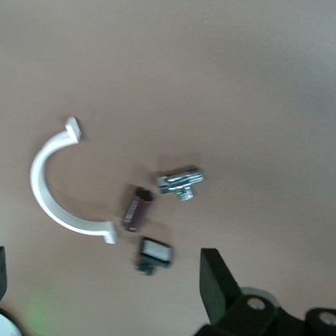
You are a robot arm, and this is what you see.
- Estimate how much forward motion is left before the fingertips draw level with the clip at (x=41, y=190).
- 31.3 cm more.
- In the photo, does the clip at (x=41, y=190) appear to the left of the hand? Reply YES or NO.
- YES
